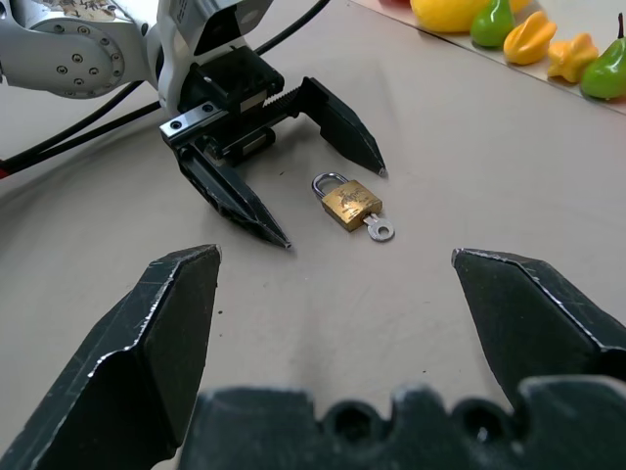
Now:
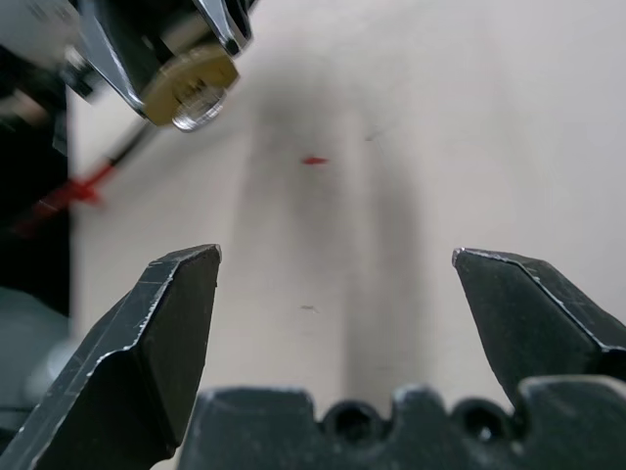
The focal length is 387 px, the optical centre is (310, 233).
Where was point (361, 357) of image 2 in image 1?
[256, 341]
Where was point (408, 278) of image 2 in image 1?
[300, 276]
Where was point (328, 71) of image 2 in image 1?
hidden
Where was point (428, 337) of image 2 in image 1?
[315, 322]
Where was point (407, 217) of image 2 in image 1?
[301, 230]
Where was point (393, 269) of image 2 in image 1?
[288, 270]
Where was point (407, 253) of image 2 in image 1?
[300, 257]
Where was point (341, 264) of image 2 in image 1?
[242, 266]
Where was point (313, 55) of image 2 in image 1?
hidden
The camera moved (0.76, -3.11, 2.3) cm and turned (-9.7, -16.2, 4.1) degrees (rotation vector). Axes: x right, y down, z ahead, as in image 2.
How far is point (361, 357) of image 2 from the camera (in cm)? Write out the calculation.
Match in image 1: (256, 341)
Lens distortion: small
Corrected for the turn = (256, 341) rotated by (9.7, 16.2, -4.1) degrees = (372, 272)
Shift in y = 272 - 357 = -85 px
Pixels from centre = 272 - 233 = 39 px
Depth = (focal length * move down - pixels from centre * move ahead) / shift = (387 * (-3.11) - 39 * 2.3) / (-85) = (-1203.57 - 89.7) / (-85) = -1293.27 / (-85) = 15.2 cm
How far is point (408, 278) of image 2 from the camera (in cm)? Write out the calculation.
Match in image 1: (300, 276)
Lens distortion: small
Corrected for the turn = (300, 276) rotated by (9.7, 16.2, -4.1) degrees = (412, 207)
Shift in y = 207 - 278 = -71 px
Pixels from centre = 207 - 233 = -26 px
Depth = (focal length * move down - pixels from centre * move ahead) / shift = (387 * (-3.11) - (-26) * 2.3) / (-71) = (-1203.57 - (-59.8)) / (-71) = -1143.77 / (-71) = 16.1 cm
